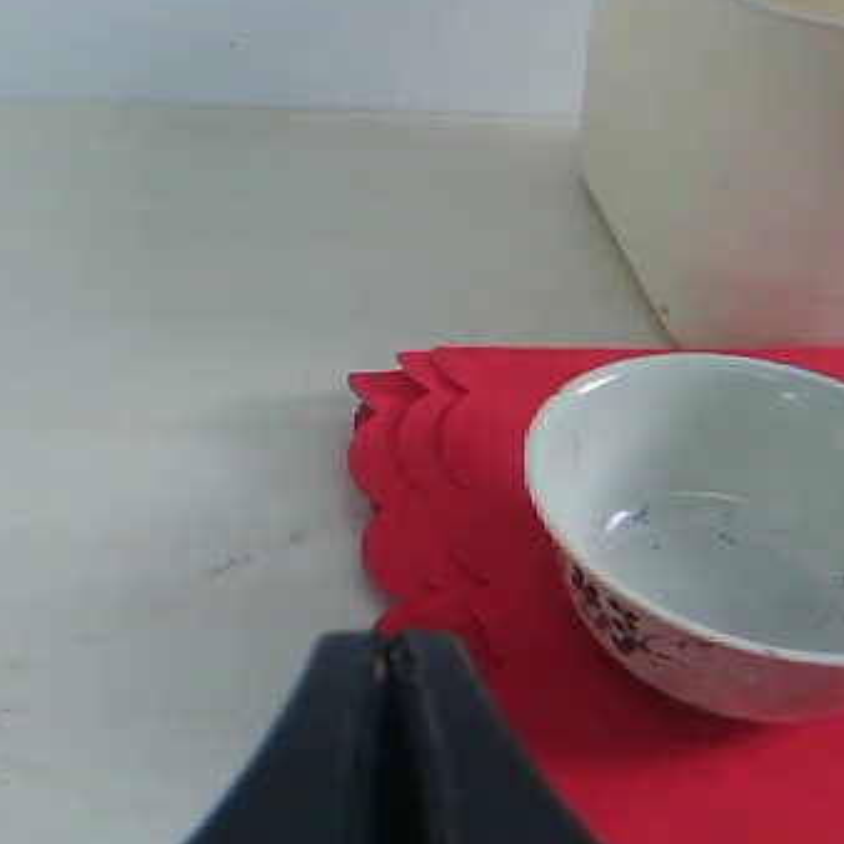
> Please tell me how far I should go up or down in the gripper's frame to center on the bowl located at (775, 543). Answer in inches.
The gripper should go 3.6in down.
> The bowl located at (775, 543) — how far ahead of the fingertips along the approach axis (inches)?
Something like 8.5in.
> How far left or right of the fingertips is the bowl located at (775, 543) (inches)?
That's 4.3in right.
